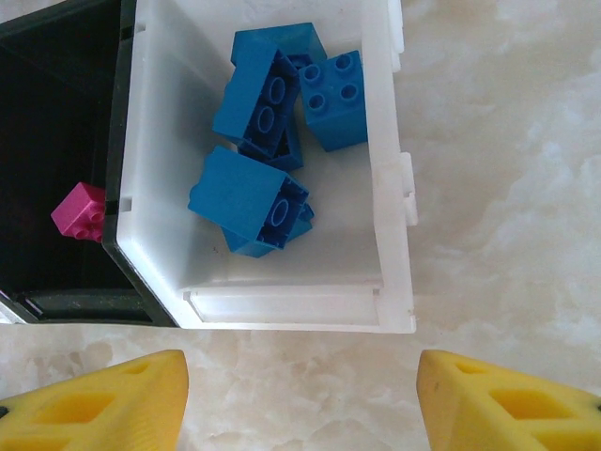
Q: left or right: which way must the pink brick at (78,218) shift to be centred horizontally in the frame?
A: right
Q: left or right: which way does the blue brick at (332,88) go to reach the pink brick at (78,218)?
A: left
Q: As seen in the frame, should the pink brick at (78,218) be carried up or down to reach the blue brick at (332,88)?
A: up
Q: do the fingertips overshoot the pink brick at (78,218) when the gripper goes 3 inches forward? Answer yes or no.
A: no
